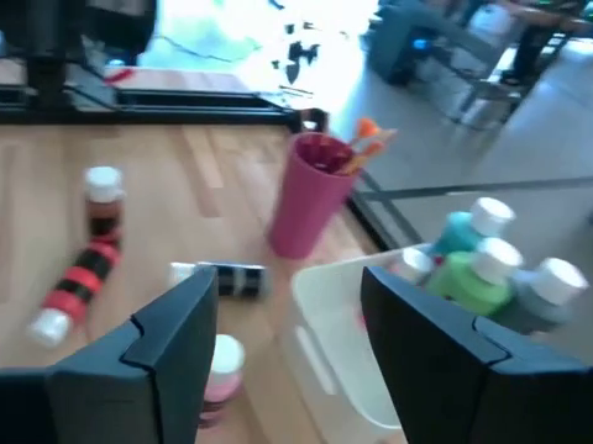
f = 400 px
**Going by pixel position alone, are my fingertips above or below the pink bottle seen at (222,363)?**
above

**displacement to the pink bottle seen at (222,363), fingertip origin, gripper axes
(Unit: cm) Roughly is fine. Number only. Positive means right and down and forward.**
(-3, 12, 11)

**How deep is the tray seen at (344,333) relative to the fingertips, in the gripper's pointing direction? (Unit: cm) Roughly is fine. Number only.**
24

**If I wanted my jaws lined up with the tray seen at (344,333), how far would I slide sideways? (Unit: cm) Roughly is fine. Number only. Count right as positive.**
7

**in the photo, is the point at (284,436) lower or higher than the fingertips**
lower

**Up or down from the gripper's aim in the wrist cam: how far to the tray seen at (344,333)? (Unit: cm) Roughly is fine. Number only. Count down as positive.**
20

